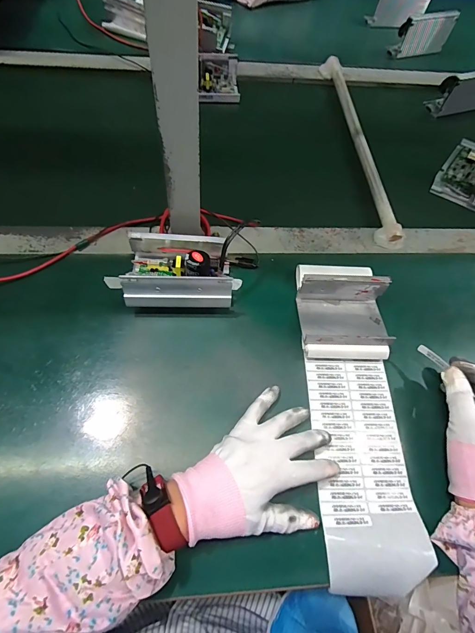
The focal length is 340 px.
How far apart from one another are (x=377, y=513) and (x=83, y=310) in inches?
16.38

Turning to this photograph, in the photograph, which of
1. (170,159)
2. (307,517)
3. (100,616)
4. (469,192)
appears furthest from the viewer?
(469,192)

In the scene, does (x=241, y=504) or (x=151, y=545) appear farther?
(x=241, y=504)

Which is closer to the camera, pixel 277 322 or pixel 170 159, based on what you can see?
pixel 170 159

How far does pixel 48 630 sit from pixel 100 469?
0.137m

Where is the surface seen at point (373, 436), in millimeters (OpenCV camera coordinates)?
(158, 140, 391)

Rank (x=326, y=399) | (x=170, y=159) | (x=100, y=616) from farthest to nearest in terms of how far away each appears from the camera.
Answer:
(x=326, y=399) → (x=170, y=159) → (x=100, y=616)

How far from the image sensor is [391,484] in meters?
0.368

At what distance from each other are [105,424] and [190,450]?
10.1cm

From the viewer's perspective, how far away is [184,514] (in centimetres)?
28.6

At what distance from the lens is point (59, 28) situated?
769mm

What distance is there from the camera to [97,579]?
25.4 cm

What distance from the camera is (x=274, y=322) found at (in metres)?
0.449

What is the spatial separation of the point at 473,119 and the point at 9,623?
1.070 meters

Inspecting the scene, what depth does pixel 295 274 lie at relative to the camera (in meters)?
0.482

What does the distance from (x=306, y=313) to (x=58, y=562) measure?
358 mm

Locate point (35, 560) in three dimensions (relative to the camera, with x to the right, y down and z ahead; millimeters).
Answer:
(-160, 193, 260)

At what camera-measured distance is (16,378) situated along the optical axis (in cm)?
38.9

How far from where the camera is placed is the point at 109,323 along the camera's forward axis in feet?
1.421

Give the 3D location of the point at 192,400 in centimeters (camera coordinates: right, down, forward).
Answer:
(-5.5, 10.1, 40.1)

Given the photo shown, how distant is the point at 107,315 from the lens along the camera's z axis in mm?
437

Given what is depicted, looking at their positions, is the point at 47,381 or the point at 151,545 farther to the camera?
the point at 47,381

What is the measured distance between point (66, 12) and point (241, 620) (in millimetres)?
1186
